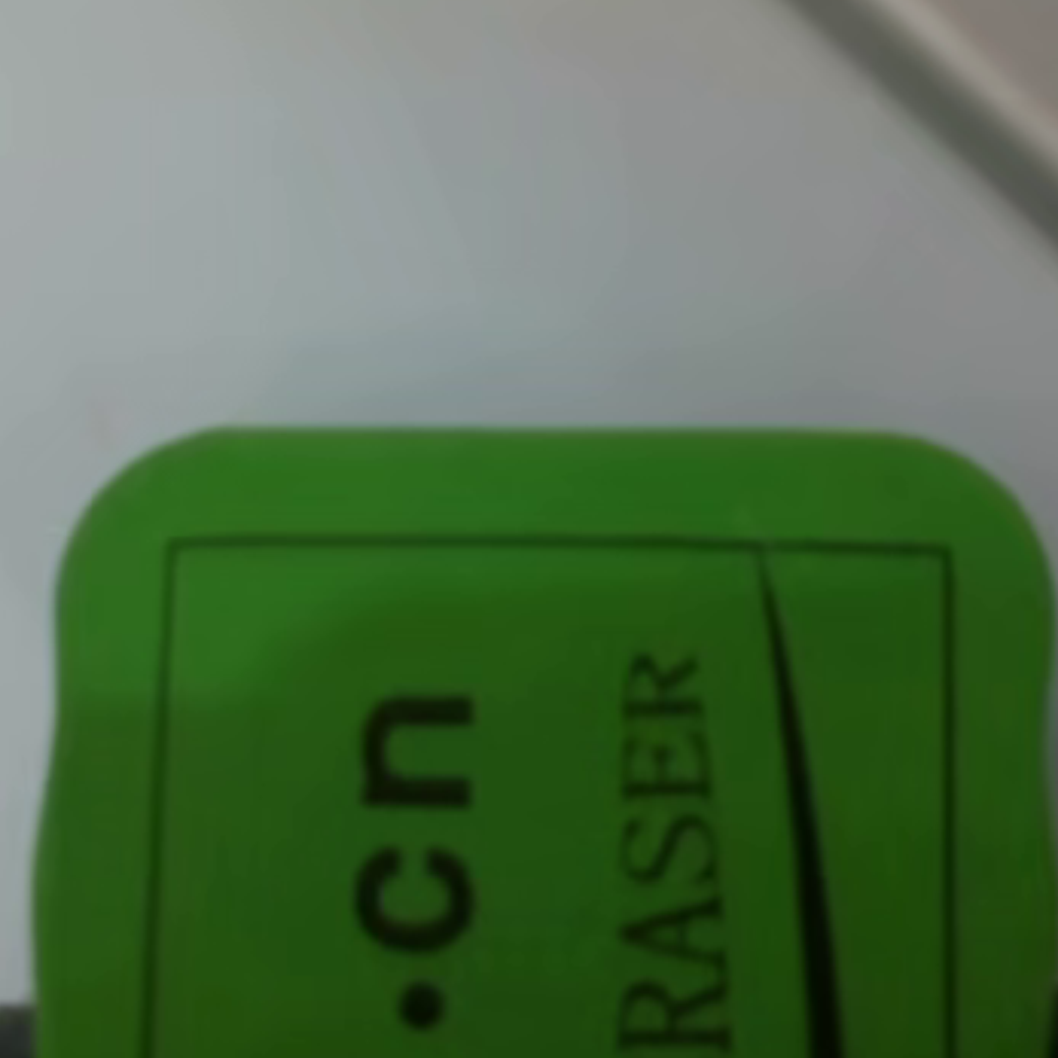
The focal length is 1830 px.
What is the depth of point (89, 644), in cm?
9.2
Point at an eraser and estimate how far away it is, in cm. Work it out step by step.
Location: (547, 910)
Endpoints: (38, 897), (1056, 897)
Apparent size = 1056 − 38 = 1018 px
Actual size ≈ 5.1 cm
Depth = focal length × actual size ÷ apparent size = 1830 × 5.1 ÷ 1018 = 9.2 cm
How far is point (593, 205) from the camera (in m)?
0.12
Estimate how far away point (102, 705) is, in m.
0.09
